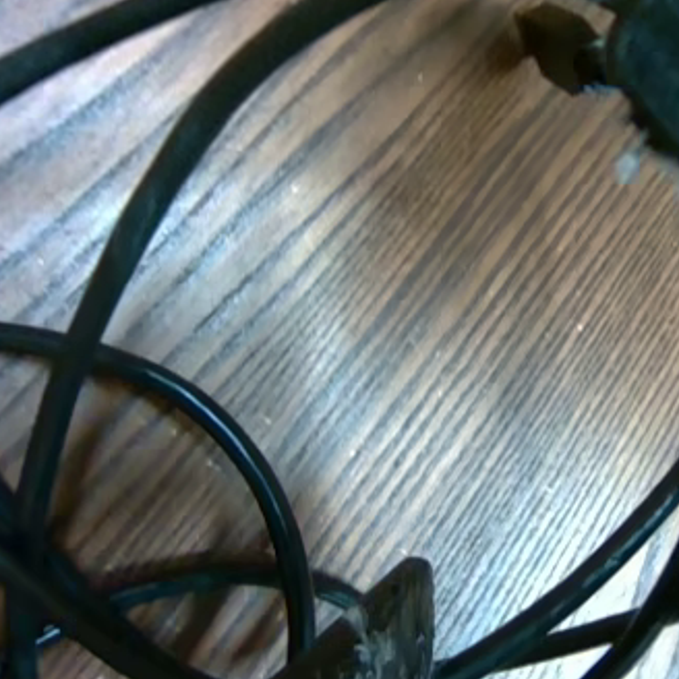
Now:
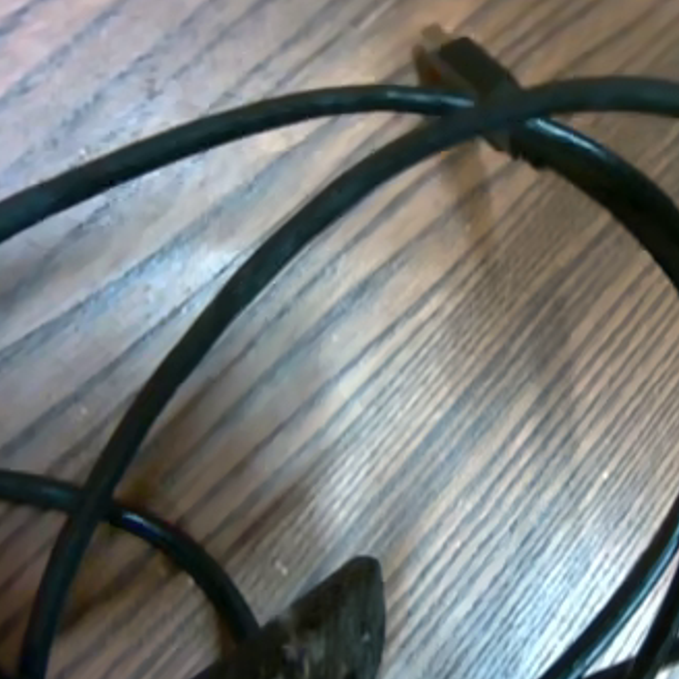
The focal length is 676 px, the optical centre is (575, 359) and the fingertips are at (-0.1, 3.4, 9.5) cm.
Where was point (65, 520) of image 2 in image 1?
[51, 368]
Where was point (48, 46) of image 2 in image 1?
out of view
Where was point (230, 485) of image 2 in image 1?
[201, 336]
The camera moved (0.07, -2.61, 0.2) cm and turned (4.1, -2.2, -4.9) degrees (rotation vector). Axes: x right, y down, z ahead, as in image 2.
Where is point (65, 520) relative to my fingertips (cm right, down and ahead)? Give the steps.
Same point in image 1: (51, 368)
Lens distortion: small
Without the rotation = (51, 368) rotated by (-4.1, 2.2, 4.9) degrees = (90, 373)
Disparity in y = 373 − 520 = -147 px
Pixels from centre = 373 − 359 = 14 px
Depth = (focal length × move down − pixels from centre × move ahead) / disparity = (676 × (-2.61) − 14 × 0.2) / (-147) = (-1764.36 − 2.8) / (-147) = -1767.16 / (-147) = 12.0 cm
Right of the camera ≈ -9.2 cm
Down from the camera ≈ 2.9 cm
Offset = (right, down, depth) − fingertips = (-9.2, 2.9, 12.0) − (-0.1, 3.4, 9.5) = (-9.1, -0.5, 2.5) cm
Between the fingers? no
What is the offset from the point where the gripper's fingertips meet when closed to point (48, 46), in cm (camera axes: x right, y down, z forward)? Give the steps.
Same point in image 1: out of view, so can't triangulate
Depth by eye ≈ 12.2 cm
Right of the camera ≈ -9.7 cm
Down from the camera ≈ -5.7 cm
Offset = (right, down, depth) − fingertips = (-9.7, -5.7, 12.2) − (-0.1, 3.4, 9.5) = (-9.6, -9.1, 2.7) cm
Between the fingers? no
